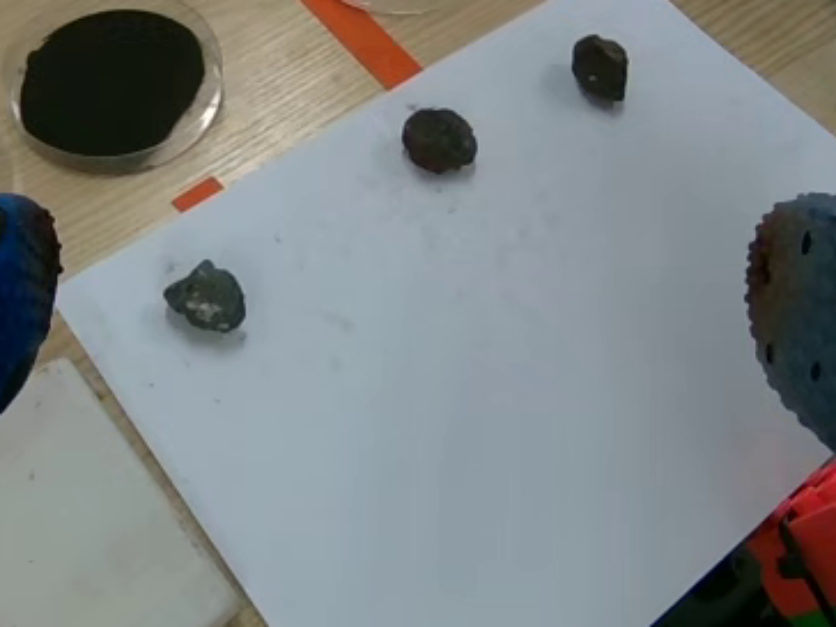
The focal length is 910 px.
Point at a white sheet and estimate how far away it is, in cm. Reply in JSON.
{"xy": [504, 437], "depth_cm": 30.6}
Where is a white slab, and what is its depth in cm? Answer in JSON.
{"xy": [90, 550], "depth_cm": 27.3}
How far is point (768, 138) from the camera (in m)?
0.372
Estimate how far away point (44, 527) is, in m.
0.275
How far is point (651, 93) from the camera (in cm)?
38.2
